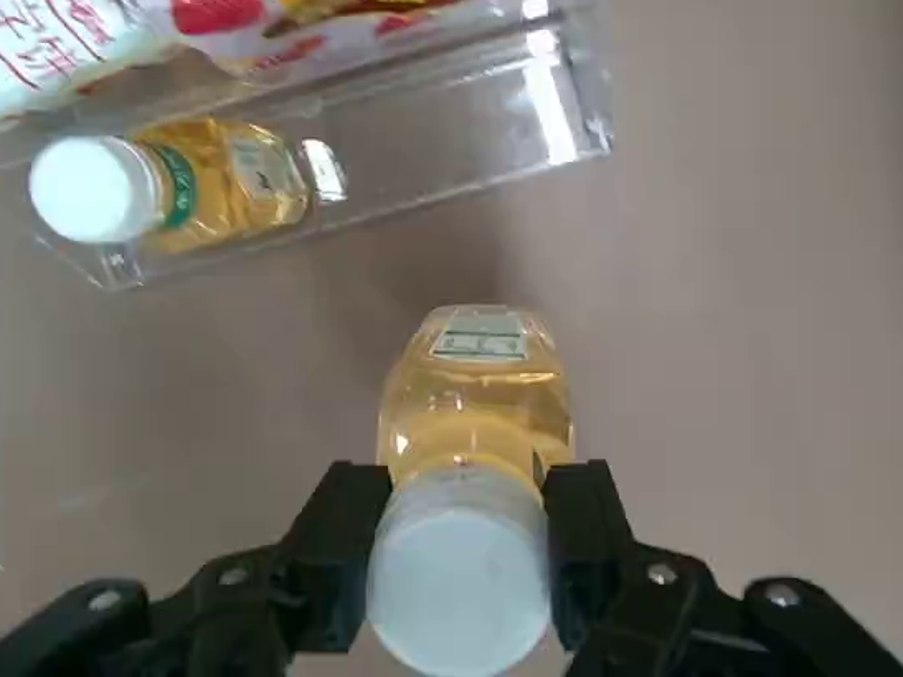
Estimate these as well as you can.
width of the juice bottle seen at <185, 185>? 57 millimetres
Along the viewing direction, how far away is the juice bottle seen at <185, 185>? 272 millimetres
